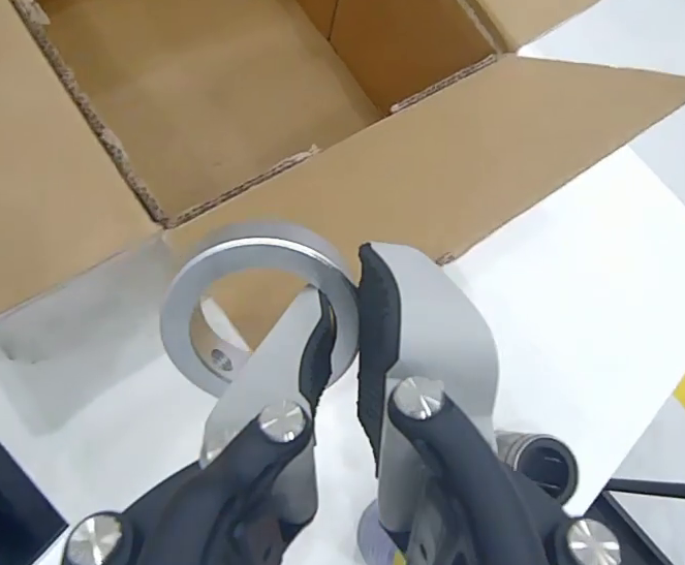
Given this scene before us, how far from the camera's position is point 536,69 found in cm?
27.0

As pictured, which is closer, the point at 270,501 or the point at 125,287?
the point at 270,501

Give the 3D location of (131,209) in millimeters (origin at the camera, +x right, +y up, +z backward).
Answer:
(-100, 34, -232)

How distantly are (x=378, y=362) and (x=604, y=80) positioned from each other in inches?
8.27

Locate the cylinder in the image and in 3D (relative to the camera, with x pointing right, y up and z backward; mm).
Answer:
(539, 465), at (135, -129, -339)

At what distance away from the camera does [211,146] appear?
1.365ft

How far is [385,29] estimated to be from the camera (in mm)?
377

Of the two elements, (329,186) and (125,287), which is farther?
(125,287)

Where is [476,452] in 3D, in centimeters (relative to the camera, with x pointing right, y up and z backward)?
(2.0, -2.7, -7.6)

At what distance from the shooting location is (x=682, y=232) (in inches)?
19.21

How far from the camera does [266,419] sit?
0.279 ft

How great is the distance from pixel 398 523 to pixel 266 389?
0.036 meters

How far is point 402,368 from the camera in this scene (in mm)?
100

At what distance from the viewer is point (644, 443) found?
110.8cm

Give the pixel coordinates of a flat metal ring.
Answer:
(249, 296)

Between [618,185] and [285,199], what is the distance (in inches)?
15.59

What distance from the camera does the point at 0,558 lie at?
617 millimetres

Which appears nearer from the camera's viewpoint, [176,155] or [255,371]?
[255,371]

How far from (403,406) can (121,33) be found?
0.461 metres
